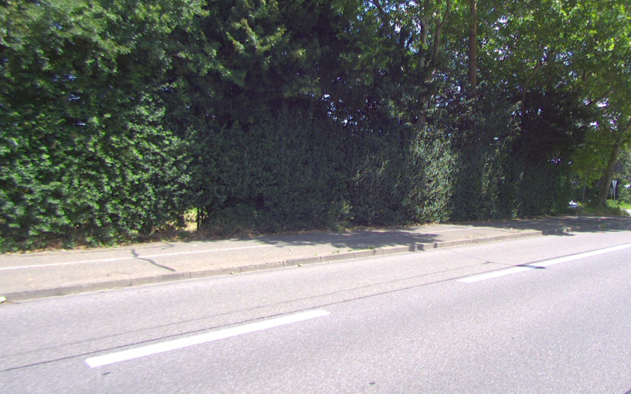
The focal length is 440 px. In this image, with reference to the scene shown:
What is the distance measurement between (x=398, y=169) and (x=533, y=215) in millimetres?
10653

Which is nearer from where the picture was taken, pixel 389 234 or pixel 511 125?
pixel 389 234

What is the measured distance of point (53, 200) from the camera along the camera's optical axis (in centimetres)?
960

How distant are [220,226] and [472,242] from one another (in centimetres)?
754

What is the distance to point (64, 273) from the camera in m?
7.59

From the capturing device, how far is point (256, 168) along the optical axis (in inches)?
509

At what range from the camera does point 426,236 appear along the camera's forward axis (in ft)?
44.5

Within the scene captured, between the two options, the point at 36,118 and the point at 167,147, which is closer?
the point at 36,118

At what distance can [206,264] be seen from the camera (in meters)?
8.60

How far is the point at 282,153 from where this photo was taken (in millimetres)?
13520

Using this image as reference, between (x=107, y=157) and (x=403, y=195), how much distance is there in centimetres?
1034

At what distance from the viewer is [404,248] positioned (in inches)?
461

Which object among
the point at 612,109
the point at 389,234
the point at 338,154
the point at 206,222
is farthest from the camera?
the point at 612,109

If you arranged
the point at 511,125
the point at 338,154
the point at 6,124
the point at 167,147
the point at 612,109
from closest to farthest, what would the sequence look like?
the point at 6,124
the point at 167,147
the point at 338,154
the point at 511,125
the point at 612,109

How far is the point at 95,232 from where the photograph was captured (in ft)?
34.9

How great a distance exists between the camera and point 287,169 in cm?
1356

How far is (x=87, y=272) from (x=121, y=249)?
233 centimetres

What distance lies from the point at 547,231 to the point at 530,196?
6.44m

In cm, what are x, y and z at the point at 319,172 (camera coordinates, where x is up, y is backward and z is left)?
(77, -1428, -14)

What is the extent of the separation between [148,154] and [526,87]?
18918 millimetres

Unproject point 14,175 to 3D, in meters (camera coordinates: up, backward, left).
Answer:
(0.41, -9.16, 6.00)

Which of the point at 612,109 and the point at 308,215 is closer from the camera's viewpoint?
the point at 308,215

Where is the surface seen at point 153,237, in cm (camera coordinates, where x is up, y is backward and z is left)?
(-97, -1141, 407)
